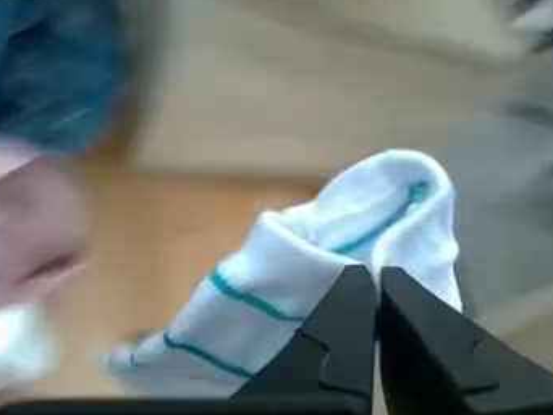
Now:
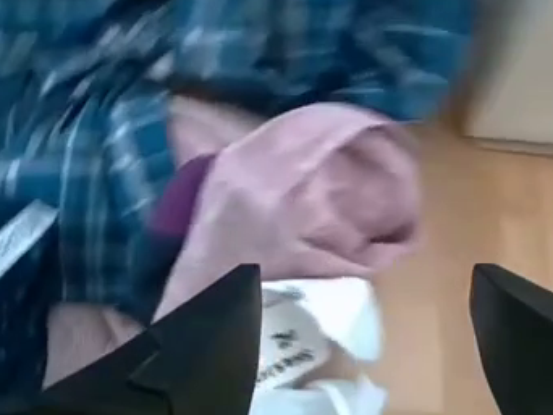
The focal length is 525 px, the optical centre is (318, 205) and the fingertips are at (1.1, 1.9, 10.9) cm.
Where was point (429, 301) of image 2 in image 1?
[107, 310]
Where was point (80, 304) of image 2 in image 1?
out of view
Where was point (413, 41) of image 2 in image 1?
[66, 81]
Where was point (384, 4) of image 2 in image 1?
[35, 46]
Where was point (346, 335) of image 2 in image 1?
[7, 362]
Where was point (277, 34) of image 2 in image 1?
out of view
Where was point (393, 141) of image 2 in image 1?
[53, 174]
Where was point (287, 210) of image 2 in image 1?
out of view
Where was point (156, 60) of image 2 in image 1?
out of view
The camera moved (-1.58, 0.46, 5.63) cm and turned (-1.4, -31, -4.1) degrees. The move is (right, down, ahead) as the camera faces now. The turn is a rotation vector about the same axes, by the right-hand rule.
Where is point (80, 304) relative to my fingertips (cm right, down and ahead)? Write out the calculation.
Match in image 1: out of view, so can't triangulate
Estimated depth ≈ 26.2 cm
Right of the camera = (x − centre x) × depth ÷ focal length = (80 − 318) × 26.2 ÷ 525 = -11.9 cm
Down from the camera = (y − centre y) × depth ÷ focal length = (304 − 205) × 26.2 ÷ 525 = 4.9 cm
Offset = (right, down, depth) − fingertips = (-11.9, 4.9, 26.2) − (1.1, 1.9, 10.9) = (-13.0, 3.0, 15.3) cm
Would closing now pinch that exact spot? no
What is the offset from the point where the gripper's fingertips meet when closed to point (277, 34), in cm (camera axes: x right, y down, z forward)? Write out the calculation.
Match in image 1: out of view, so can't triangulate
Estimated depth ≈ 27.9 cm
Right of the camera = (x − centre x) × depth ÷ focal length = (277 − 318) × 27.9 ÷ 525 = -2.2 cm
Down from the camera = (y − centre y) × depth ÷ focal length = (34 − 205) × 27.9 ÷ 525 = -9.1 cm
Offset = (right, down, depth) − fingertips = (-2.2, -9.1, 27.9) − (1.1, 1.9, 10.9) = (-3.3, -11.0, 17.0) cm
Would closing now pinch that exact spot? no
